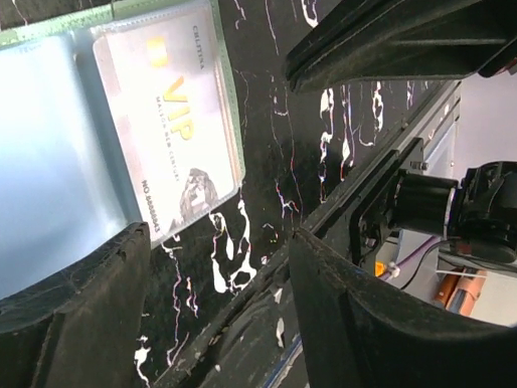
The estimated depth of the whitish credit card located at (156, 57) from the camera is 17.1 cm.
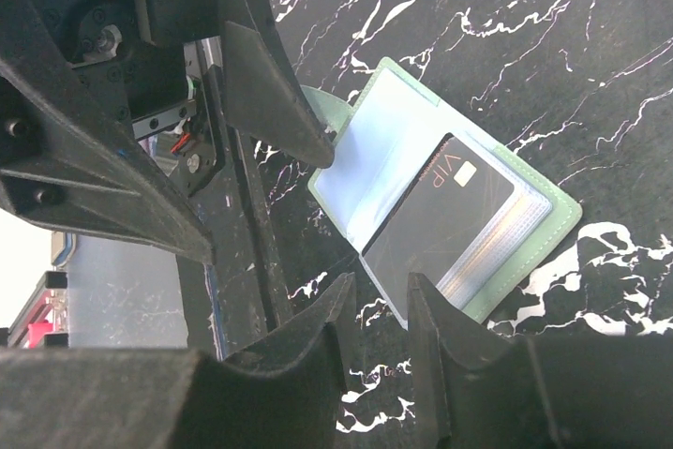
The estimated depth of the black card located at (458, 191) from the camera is 19.7 cm.
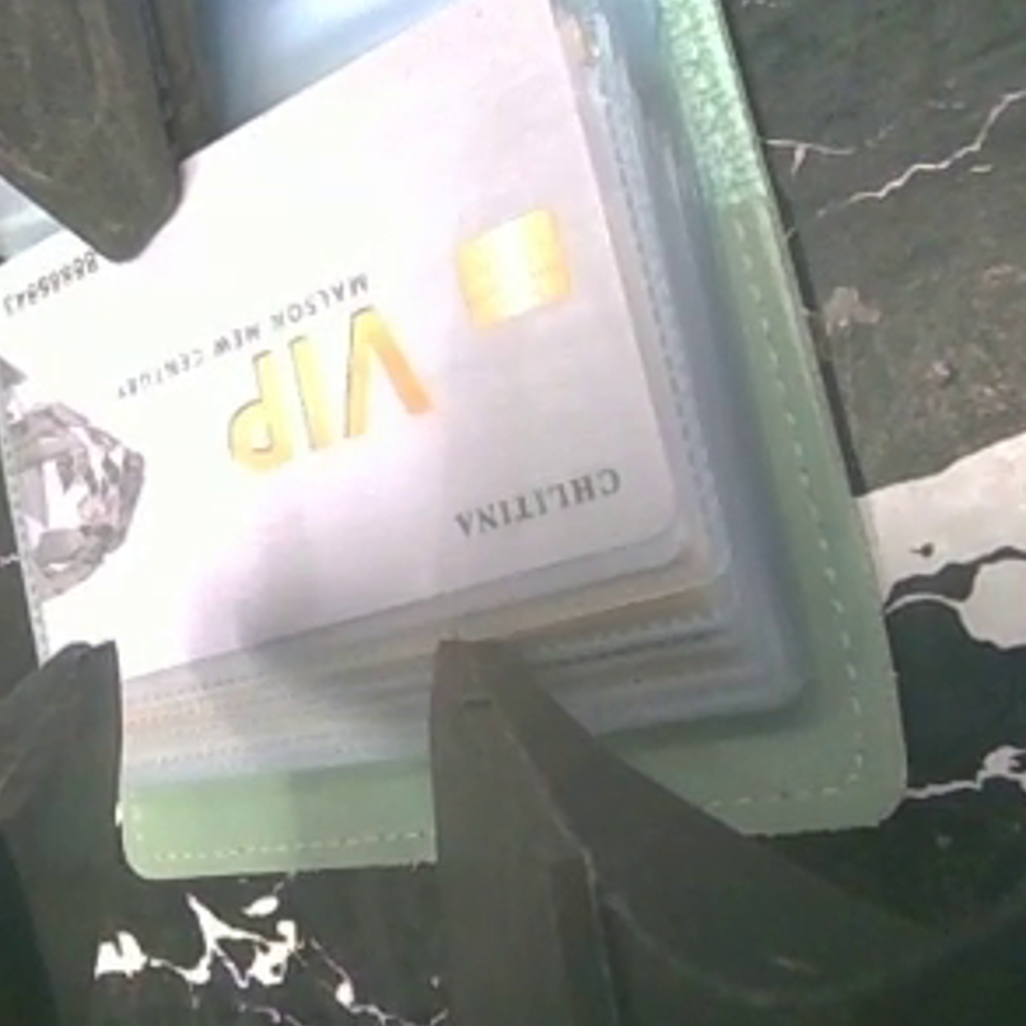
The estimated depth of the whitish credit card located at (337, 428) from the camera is 15.9 cm.
